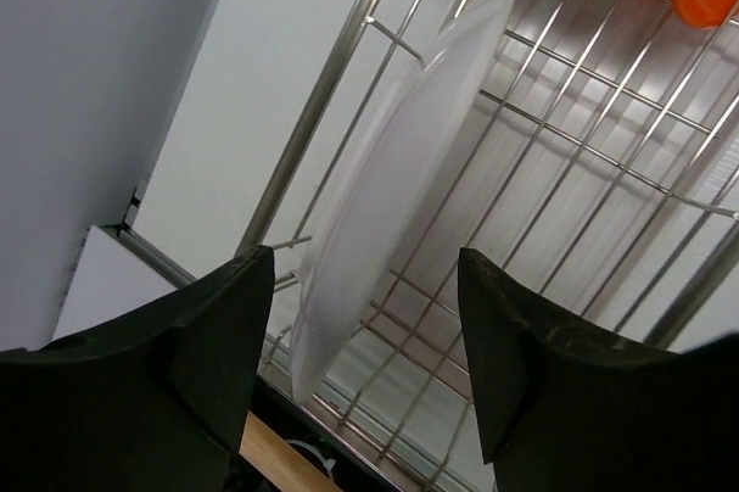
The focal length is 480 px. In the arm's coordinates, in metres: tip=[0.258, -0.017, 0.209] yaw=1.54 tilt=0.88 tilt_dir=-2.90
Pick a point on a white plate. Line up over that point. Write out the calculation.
White plate: pixel (404, 145)
Where the gripper would land: (363, 258)
Error right in the picture ≈ 0.016 m
Error up in the picture ≈ 0.035 m
Picture right, in the arm's axes = (cos(yaw), sin(yaw)) = (cos(1.54), sin(1.54)) = (0.031, 1.000)
Picture up, in the arm's axes = (-sin(yaw), cos(yaw)) = (-1.000, 0.031)
Move = error right · picture right + error up · picture up = 0.016 · (0.031, 1.000) + 0.035 · (-1.000, 0.031) = (-0.035, 0.017) m
New position = tip + move = (0.258, -0.017) + (-0.035, 0.017) = (0.223, 0.000) m
Length of the move = √((-0.035)² + 0.017²) = 0.039 m
Already lined up (within 0.02 m)? 0.039 ≥ 0.02, so no
